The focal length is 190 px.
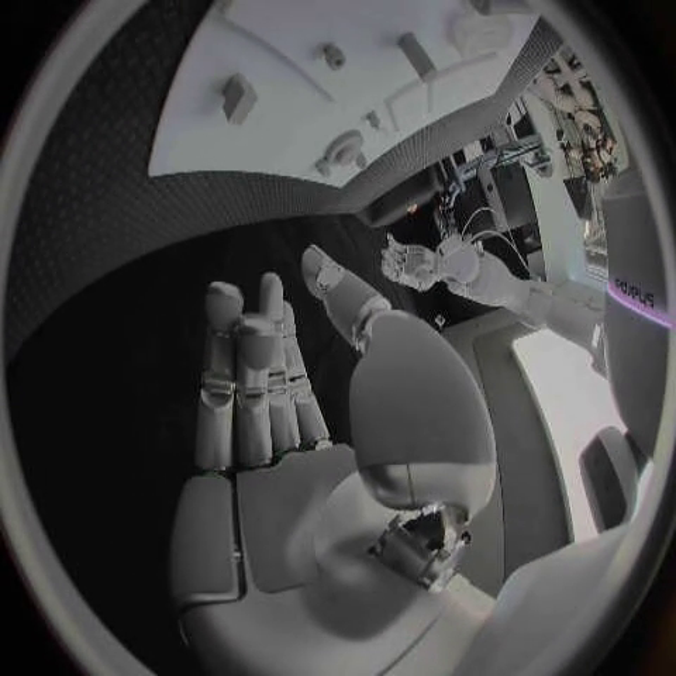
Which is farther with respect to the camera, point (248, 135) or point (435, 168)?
point (435, 168)

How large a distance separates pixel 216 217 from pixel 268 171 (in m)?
0.091

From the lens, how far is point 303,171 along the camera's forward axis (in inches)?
9.82

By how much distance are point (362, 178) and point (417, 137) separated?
159 millimetres

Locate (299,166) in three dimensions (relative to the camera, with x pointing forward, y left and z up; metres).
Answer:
(0.232, 0.048, 0.200)

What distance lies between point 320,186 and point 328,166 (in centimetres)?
10.7

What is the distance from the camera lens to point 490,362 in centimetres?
206.1

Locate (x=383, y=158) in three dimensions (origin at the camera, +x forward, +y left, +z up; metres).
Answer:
(0.350, -0.117, 0.328)

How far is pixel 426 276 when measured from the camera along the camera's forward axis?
459 millimetres

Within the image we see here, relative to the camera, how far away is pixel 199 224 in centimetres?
20.1

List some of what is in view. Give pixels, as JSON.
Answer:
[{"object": "board", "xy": [352, 72]}]

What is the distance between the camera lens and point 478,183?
771mm

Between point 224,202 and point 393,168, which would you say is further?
point 393,168

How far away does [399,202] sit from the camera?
4.231 feet

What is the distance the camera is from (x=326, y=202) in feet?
1.487

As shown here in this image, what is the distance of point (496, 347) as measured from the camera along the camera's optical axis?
204.7 centimetres

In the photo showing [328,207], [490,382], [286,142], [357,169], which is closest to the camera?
[286,142]

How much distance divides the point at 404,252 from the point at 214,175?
1.533 ft
